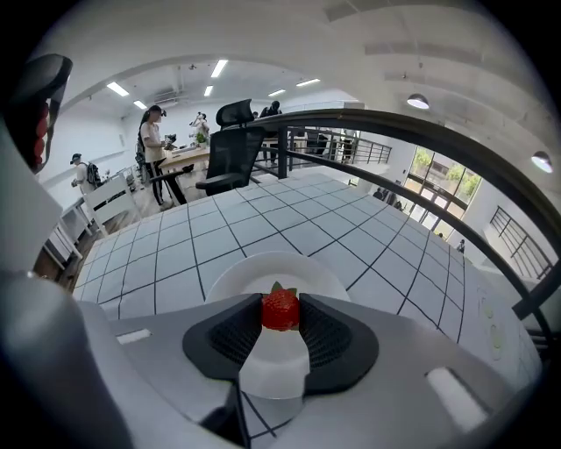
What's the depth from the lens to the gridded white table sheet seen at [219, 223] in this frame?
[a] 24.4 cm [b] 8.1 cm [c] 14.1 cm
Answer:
a
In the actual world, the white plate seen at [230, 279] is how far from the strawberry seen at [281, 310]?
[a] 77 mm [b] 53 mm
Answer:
a
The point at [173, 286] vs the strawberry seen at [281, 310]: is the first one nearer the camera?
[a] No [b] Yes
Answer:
a
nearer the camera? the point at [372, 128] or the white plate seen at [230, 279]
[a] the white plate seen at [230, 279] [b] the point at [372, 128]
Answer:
a
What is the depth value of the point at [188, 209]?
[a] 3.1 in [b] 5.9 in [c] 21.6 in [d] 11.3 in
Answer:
d
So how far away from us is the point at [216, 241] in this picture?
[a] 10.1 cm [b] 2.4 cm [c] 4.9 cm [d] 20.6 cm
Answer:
d
